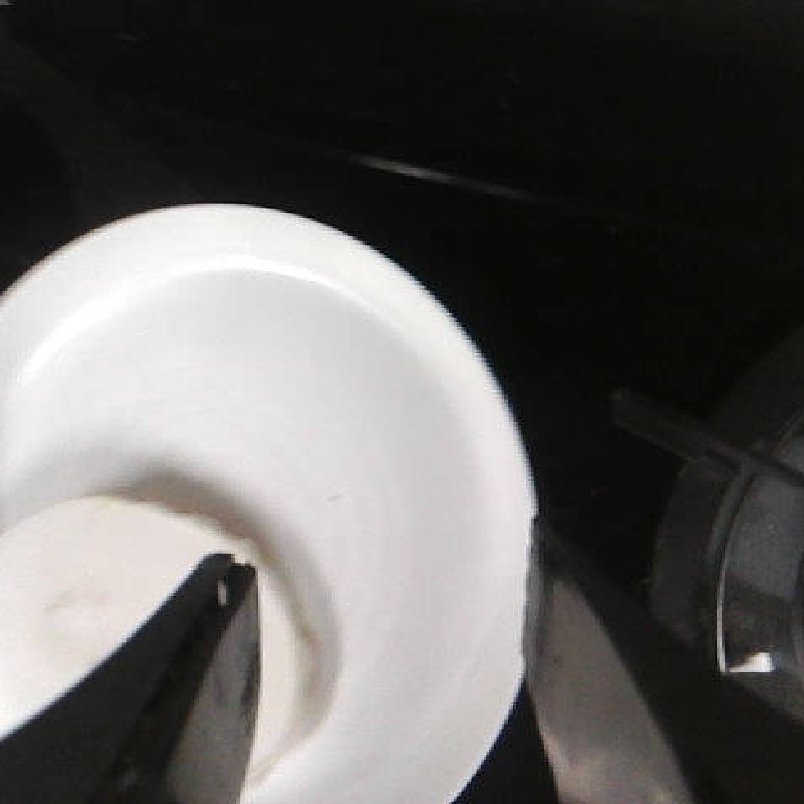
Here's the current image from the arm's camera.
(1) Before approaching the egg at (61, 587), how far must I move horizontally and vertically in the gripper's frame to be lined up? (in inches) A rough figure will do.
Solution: 4 in to the left, 3 in down.
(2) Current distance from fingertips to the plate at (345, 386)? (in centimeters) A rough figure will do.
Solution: Around 12 cm.
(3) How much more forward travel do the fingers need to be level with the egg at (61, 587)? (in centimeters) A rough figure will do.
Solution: Around 11 cm.
